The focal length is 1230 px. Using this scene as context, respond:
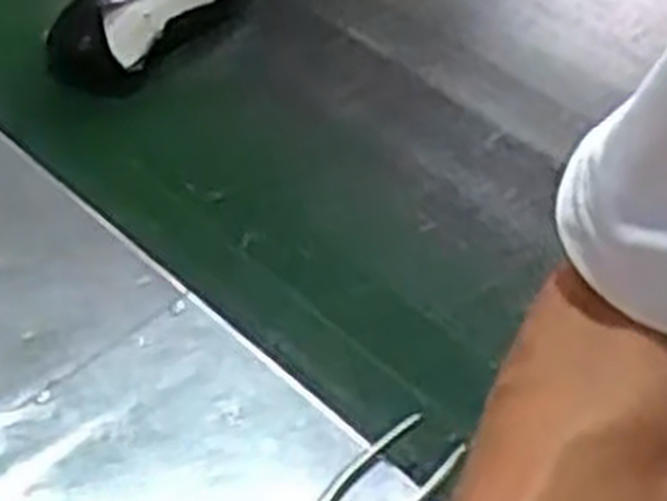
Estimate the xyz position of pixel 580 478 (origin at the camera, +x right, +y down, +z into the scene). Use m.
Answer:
(0.076, 0.071, 0.403)

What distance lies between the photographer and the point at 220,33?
1.092 metres

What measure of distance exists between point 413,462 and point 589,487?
1.175 feet

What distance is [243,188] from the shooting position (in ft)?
3.134

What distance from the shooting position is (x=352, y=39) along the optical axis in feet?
3.622

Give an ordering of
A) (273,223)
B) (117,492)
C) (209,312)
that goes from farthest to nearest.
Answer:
(273,223)
(209,312)
(117,492)

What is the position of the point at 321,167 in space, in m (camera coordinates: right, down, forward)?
(-0.010, -0.067, 0.998)

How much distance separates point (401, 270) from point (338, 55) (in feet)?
0.854

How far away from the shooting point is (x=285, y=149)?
100.4 cm

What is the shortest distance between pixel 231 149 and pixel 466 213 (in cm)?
19.4

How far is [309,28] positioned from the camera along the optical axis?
3.645 ft

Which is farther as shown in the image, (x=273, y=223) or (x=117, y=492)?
(x=273, y=223)

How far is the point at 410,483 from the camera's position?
73.7 centimetres

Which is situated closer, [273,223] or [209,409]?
[209,409]

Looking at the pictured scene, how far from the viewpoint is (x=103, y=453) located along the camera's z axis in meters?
0.744

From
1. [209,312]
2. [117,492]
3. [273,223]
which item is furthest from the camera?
[273,223]

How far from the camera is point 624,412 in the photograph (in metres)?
0.411

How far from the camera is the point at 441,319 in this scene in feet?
2.856

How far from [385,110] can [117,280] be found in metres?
0.324

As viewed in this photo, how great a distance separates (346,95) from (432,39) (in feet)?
0.380

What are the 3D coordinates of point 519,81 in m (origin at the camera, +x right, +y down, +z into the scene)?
(0.161, -0.148, 1.086)

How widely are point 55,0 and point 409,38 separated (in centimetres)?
39.7
